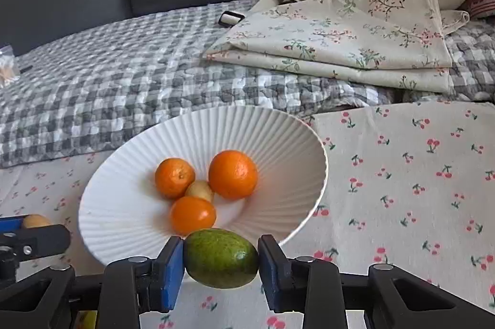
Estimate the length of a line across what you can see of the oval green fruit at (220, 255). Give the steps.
True span ≈ 2.3 cm
Edges: (220, 229), (220, 288)
Span in the image = 288 - 229 = 59 px
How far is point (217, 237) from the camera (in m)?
0.132
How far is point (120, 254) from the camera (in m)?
0.254
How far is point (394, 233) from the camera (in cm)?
24.5
